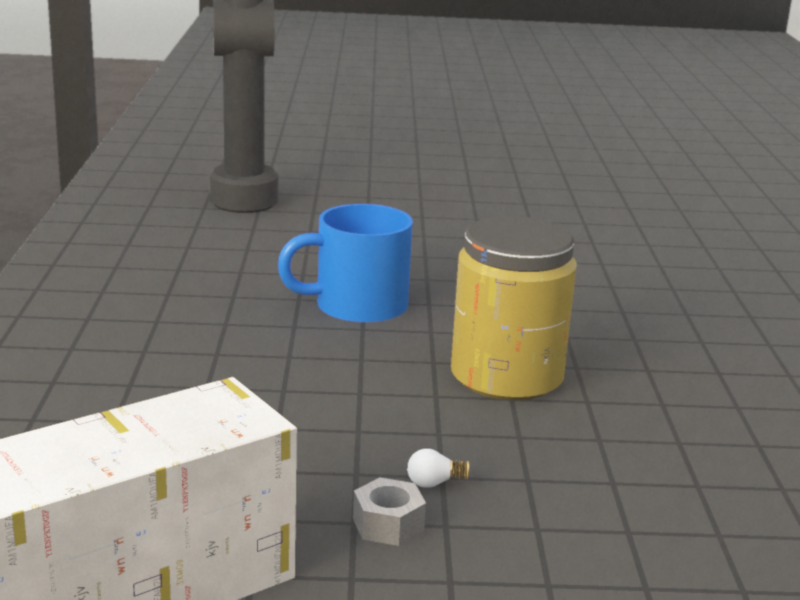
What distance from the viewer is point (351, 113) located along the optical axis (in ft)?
5.314

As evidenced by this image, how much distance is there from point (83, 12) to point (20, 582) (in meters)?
2.568

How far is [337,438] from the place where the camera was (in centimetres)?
83.5

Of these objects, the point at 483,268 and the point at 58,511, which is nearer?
the point at 58,511

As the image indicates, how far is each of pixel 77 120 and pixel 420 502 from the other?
2.515 m

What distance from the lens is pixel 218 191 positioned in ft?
4.062

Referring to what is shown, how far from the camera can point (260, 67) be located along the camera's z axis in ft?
3.951

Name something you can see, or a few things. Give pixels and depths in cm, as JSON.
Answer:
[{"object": "bulb", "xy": [434, 468], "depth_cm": 77.0}, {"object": "nut", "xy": [389, 511], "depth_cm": 71.9}]

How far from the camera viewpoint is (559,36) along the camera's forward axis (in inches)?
85.27

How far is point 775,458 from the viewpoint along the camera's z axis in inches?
32.96

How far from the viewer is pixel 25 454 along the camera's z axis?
24.09 inches

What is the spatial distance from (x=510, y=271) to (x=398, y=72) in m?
1.049

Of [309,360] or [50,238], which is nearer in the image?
[309,360]

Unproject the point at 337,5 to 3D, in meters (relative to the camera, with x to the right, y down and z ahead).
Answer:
(-0.116, -0.548, 2.275)

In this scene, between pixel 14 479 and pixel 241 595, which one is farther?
pixel 241 595

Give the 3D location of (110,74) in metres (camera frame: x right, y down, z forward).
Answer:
(-1.174, -0.914, 4.951)

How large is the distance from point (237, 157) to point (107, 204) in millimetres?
144

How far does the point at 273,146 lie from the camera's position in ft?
4.802
